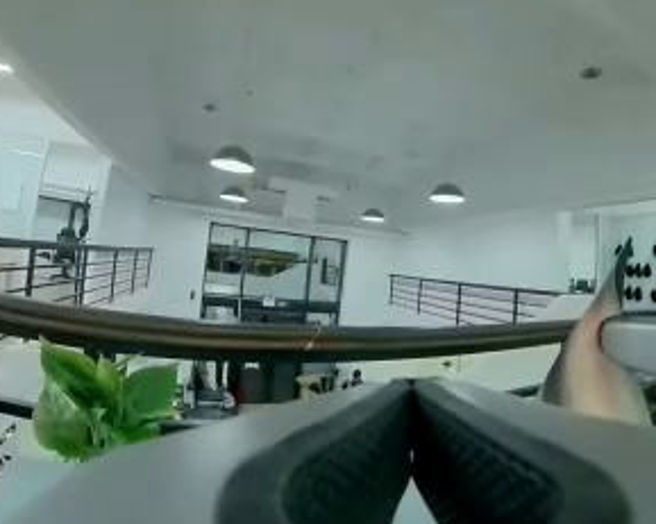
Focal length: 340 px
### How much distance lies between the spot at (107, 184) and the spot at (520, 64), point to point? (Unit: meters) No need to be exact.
5.9 m.

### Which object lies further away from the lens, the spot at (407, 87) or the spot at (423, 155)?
The spot at (423, 155).

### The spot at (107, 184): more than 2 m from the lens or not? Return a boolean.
True

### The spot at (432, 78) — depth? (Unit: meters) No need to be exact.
3.5 m.

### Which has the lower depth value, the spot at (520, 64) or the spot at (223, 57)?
The spot at (520, 64).

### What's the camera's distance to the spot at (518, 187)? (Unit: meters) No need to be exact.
4.7 m.

